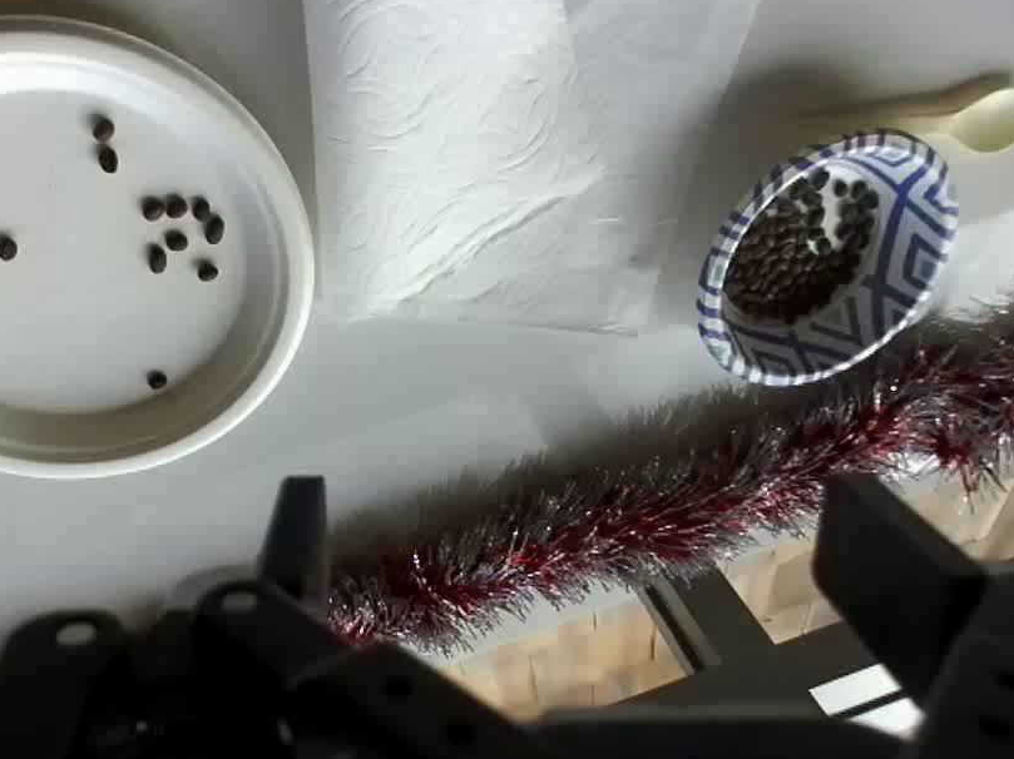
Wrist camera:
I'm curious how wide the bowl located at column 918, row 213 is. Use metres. 0.150 m
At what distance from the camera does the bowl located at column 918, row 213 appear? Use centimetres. 49.8 cm
